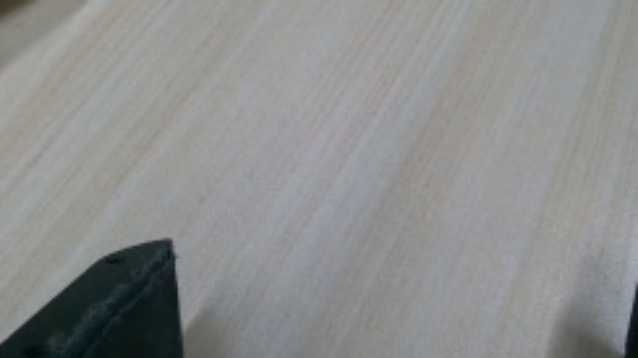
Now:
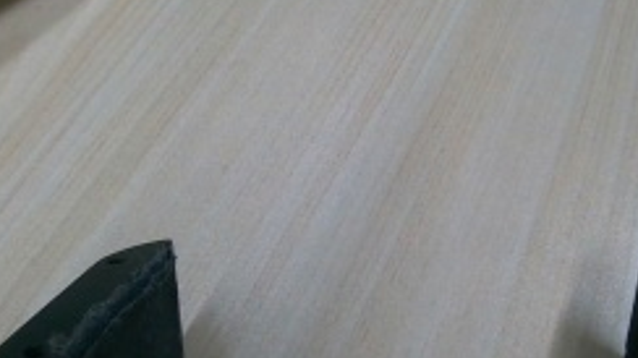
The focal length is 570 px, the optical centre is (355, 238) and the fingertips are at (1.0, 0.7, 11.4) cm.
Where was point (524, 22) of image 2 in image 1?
[518, 48]
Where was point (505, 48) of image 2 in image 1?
[497, 75]
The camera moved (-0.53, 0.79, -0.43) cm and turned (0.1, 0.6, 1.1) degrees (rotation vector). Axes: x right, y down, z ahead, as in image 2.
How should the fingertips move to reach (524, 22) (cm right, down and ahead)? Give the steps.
Same point in image 1: (518, 48)
Lens distortion: small
With the camera's turn undone = (518, 48) rotated by (-0.1, -0.6, -1.1) degrees = (508, 47)
Parallax in y = 47 - 22 = 25 px
Pixels from centre = 47 - 238 = -191 px
Depth = (focal length × move down - pixels from centre × move ahead) / parallax = (570 × 0.79 - (-191) × (-0.43)) / 25 = (450.3 - 82.13) / 25 = 368.17 / 25 = 14.7 cm
Right of the camera = (x - centre x) × depth / focal length = (524 - 355) × 14.7 / 570 = 4.4 cm
Down from the camera = (y - centre y) × depth / focal length = (22 - 238) × 14.7 / 570 = -5.6 cm
Offset = (right, down, depth) - fingertips = (4.4, -5.6, 14.7) - (1.0, 0.7, 11.4) = (3.4, -6.3, 3.3) cm
Between the fingers? no
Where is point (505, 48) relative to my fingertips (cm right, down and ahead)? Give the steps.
Same point in image 1: (497, 75)
Lens distortion: small
With the camera's turn undone = (497, 75) rotated by (-0.1, -0.6, -1.1) degrees = (487, 74)
Parallax in y = 74 - 48 = 26 px
Pixels from centre = 74 - 238 = -164 px
Depth = (focal length × move down - pixels from centre × move ahead) / parallax = (570 × 0.79 - (-164) × (-0.43)) / 26 = (450.3 - 70.52) / 26 = 379.78 / 26 = 14.6 cm
Right of the camera = (x - centre x) × depth / focal length = (505 - 355) × 14.6 / 570 = 3.8 cm
Down from the camera = (y - centre y) × depth / focal length = (48 - 238) × 14.6 / 570 = -4.9 cm
Offset = (right, down, depth) - fingertips = (3.8, -4.9, 14.6) - (1.0, 0.7, 11.4) = (2.8, -5.6, 3.2) cm
Between the fingers? no
